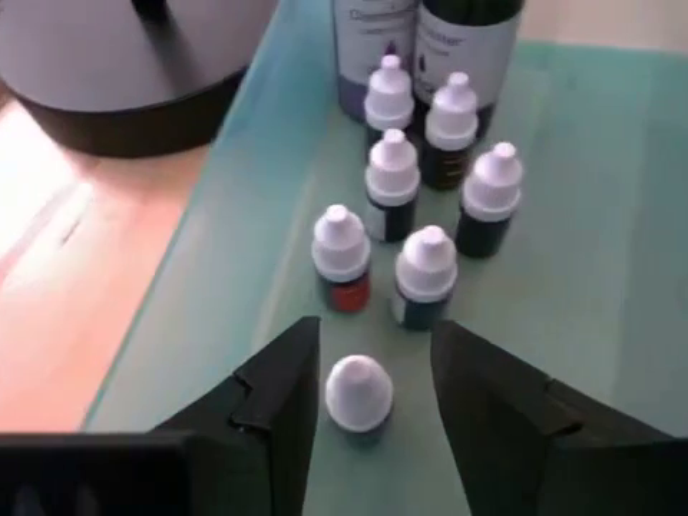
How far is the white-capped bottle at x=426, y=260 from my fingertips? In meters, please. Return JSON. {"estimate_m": 0.032}
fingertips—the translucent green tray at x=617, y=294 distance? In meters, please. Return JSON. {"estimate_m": 0.103}
